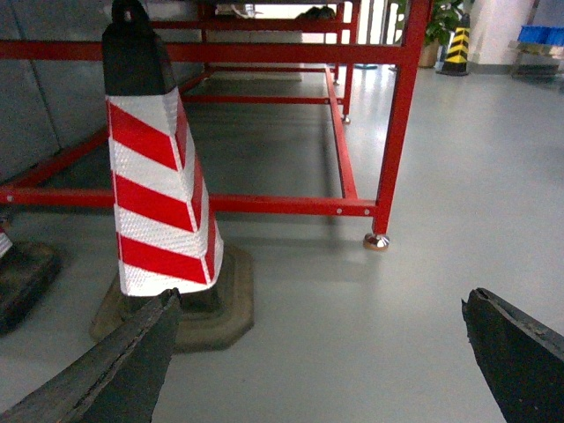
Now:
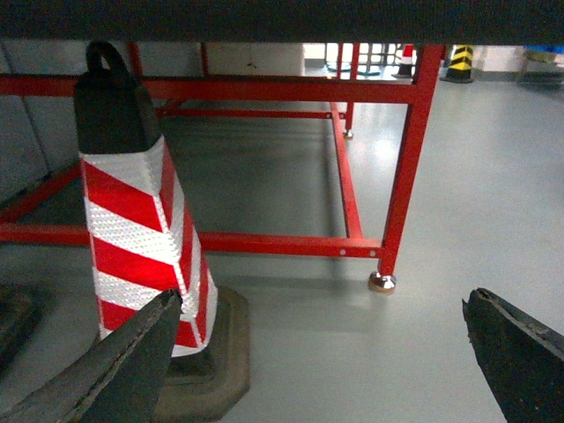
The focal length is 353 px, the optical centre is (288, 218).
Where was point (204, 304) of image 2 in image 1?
[212, 245]
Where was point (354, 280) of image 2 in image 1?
[350, 240]
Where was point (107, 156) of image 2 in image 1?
[131, 98]
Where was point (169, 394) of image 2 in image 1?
[181, 327]
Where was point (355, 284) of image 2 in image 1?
[351, 243]
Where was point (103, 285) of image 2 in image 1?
[123, 221]
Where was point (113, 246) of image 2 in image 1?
[133, 183]
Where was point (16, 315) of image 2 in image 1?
[38, 265]
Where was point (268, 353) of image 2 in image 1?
[270, 299]
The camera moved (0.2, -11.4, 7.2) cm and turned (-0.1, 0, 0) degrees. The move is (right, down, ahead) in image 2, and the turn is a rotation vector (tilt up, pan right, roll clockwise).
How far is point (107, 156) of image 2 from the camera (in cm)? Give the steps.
Same point in image 1: (131, 98)
Lens distortion: small
Corrected for the turn = (131, 98) rotated by (0.1, 0, 0) degrees = (131, 97)
Parallax in y = 97 - 156 = -59 px
Pixels from centre = 97 - 218 = -121 px
Depth = (focal length × move down - pixels from centre × move ahead) / parallax = (353 × (-11.4) - (-121) × 7.2) / (-59) = (-4024.2 - (-871.2)) / (-59) = -3153 / (-59) = 53.4 cm
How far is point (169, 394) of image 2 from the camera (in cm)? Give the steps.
Same point in image 1: (181, 327)
Lens distortion: small
Corrected for the turn = (181, 327) rotated by (0.1, 0, 0) degrees = (181, 326)
Parallax in y = 326 - 394 = -68 px
Pixels from centre = 326 - 218 = 108 px
Depth = (focal length × move down - pixels from centre × move ahead) / parallax = (353 × (-11.4) - 108 × 7.2) / (-68) = (-4024.2 - 777.6) / (-68) = -4801.8 / (-68) = 70.6 cm
